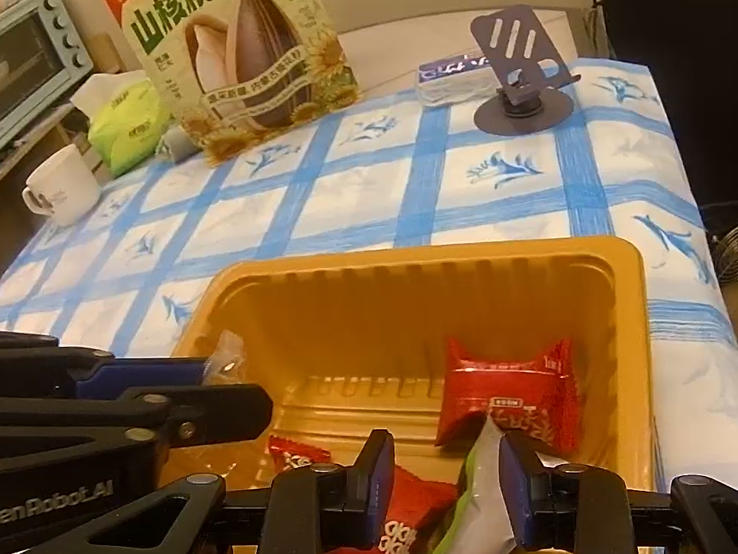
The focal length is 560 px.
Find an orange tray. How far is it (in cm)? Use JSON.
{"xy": [345, 335], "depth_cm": 28.4}
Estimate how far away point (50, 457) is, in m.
0.09
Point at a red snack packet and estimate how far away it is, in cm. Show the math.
Location: (531, 395)
Edges: (444, 388), (577, 397)
Span in pixels = sqrt((577 - 444)^2 + (397 - 388)^2) = 133 px
Actual span: about 5.9 cm
Depth = focal length * actual span / span in pixels = 560 * 5.9 / 133 = 24.8 cm
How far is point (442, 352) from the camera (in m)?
0.28
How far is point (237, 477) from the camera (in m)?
0.26
